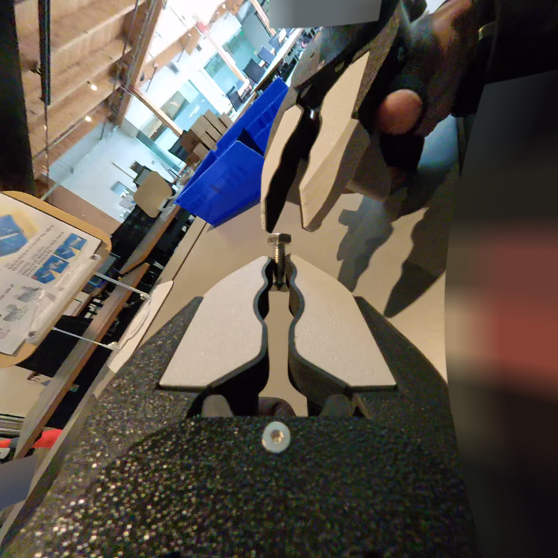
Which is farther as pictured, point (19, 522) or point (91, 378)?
point (91, 378)

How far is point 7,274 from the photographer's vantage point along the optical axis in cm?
47.6

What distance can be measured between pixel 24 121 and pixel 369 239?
4575 millimetres

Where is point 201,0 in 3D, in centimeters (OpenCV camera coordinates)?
(-164.2, -587.9, 494.6)

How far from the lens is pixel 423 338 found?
0.443 ft

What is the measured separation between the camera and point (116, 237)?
227.0 centimetres

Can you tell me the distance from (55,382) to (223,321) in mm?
2244

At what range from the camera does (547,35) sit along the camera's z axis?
0.128 m

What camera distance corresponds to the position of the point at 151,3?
15.259ft

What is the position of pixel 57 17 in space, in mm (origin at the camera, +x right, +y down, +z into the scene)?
(-3594, -4243, 3792)

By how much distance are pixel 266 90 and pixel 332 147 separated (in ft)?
1.651

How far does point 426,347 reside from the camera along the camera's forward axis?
13.1 centimetres

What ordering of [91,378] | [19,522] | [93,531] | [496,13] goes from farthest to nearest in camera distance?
[91,378] → [19,522] → [496,13] → [93,531]

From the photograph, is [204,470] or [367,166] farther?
[367,166]

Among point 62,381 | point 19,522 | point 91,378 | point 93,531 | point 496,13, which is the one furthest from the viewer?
point 91,378

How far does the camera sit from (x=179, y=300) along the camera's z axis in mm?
469

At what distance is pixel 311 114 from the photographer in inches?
7.43

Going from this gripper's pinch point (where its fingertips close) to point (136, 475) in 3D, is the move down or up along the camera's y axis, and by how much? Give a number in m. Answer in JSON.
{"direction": "down", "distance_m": 0.047}

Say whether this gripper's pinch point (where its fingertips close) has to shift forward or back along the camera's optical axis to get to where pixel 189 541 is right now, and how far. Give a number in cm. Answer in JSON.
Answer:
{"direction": "back", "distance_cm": 10.7}

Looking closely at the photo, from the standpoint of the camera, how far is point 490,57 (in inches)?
5.38

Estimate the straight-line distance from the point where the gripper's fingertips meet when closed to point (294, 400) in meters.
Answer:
0.102

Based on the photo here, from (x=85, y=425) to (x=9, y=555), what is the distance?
626mm

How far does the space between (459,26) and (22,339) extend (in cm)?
74.5

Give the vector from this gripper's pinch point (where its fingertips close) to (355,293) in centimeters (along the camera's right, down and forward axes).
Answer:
(6.1, 2.1, 4.1)

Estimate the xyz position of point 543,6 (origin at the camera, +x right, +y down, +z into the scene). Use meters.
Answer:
(0.141, -0.145, 0.124)

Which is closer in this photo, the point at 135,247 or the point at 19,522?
the point at 19,522

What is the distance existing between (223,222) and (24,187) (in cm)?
618.1
